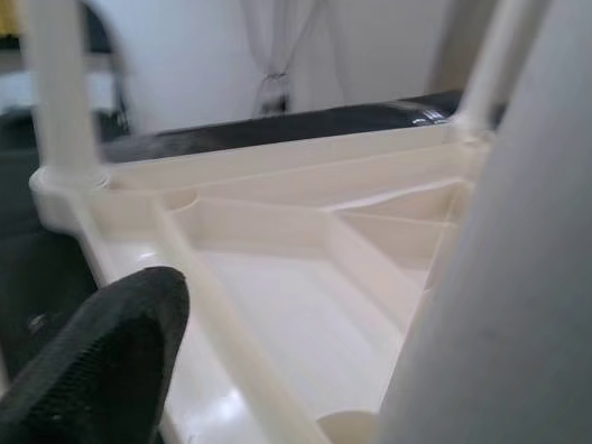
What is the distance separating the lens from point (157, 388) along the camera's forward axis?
7.8 centimetres

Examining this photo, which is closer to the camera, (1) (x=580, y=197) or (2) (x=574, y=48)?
(1) (x=580, y=197)

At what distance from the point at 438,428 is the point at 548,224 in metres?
0.03

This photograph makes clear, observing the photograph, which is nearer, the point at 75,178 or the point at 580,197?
the point at 580,197

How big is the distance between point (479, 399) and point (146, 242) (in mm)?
262

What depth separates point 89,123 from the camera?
30.2 cm

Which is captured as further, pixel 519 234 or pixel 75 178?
pixel 75 178

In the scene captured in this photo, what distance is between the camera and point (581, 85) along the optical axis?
65 mm

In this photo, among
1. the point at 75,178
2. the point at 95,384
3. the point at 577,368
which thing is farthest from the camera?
the point at 75,178

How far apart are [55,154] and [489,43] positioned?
0.44 meters

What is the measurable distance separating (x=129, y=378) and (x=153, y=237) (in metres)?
0.22

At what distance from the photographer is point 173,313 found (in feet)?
0.28

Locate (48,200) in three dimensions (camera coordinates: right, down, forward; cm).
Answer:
(-16.8, -1.5, 30.8)

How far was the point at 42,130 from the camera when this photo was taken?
29.6cm

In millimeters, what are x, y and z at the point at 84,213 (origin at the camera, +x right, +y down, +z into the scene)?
(-135, -5, 288)

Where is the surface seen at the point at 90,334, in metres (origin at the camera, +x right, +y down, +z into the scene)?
(-0.031, 0.017, 0.067)

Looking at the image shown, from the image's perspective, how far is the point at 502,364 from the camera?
0.148 feet

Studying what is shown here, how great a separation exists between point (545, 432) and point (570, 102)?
4.7cm

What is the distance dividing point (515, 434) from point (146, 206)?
28.2cm

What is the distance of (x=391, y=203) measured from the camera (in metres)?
0.34

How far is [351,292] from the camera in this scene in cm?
27.2

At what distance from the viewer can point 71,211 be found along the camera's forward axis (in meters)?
0.30

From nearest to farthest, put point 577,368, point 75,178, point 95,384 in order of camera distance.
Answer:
1. point 577,368
2. point 95,384
3. point 75,178
